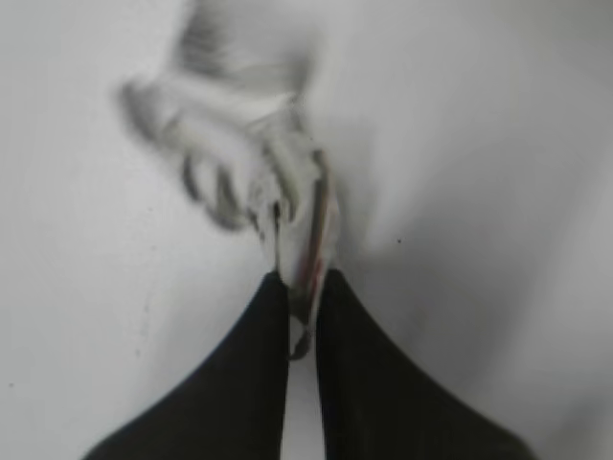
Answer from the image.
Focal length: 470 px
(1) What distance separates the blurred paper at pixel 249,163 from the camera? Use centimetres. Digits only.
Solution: 12
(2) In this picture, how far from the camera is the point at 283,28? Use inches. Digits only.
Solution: 4
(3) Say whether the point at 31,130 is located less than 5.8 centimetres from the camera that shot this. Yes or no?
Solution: no
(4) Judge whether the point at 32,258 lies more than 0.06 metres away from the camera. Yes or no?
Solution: yes
